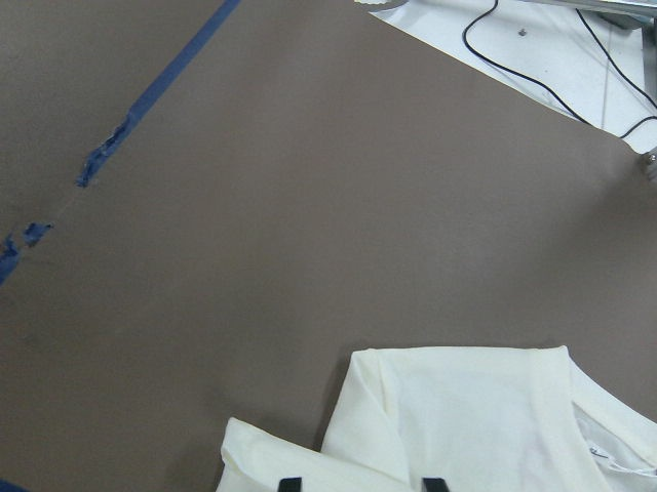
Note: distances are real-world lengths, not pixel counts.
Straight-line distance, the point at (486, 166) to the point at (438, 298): 12.2 centimetres.
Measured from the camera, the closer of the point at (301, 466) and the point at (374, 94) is the point at (301, 466).
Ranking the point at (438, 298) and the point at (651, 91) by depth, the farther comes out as the point at (651, 91).
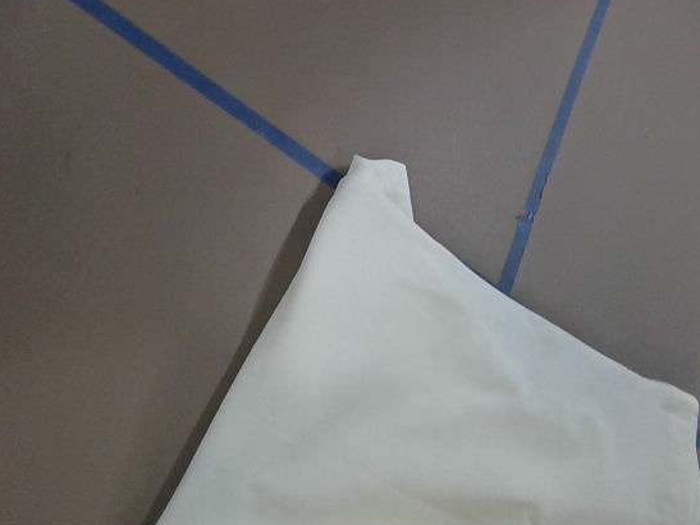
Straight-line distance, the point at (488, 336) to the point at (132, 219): 19.4 centimetres.
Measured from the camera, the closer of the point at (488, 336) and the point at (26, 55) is the point at (26, 55).
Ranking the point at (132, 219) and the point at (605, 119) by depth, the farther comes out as the point at (605, 119).
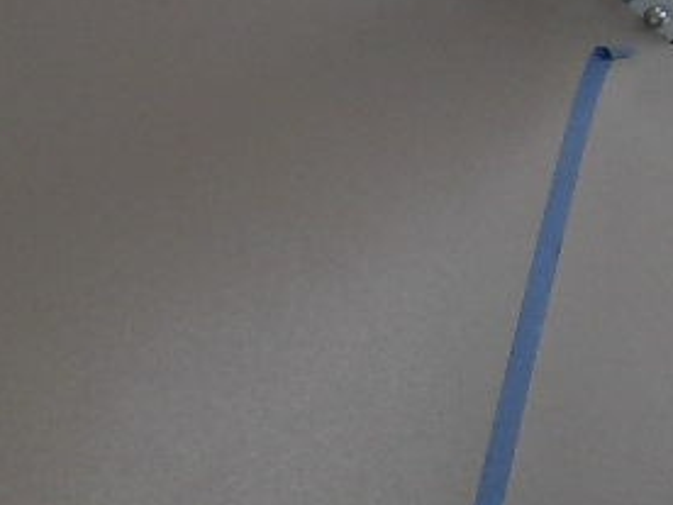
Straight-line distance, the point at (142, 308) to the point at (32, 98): 6.5 centimetres.
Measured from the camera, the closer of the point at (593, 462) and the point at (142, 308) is the point at (142, 308).
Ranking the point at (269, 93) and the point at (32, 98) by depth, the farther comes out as the point at (269, 93).
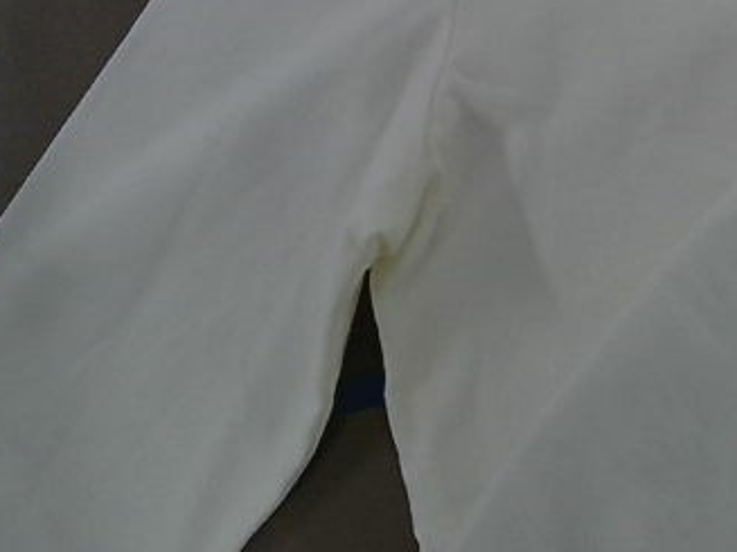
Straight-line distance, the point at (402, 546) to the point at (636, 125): 13.6 centimetres.
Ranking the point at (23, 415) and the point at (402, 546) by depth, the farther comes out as the point at (23, 415).
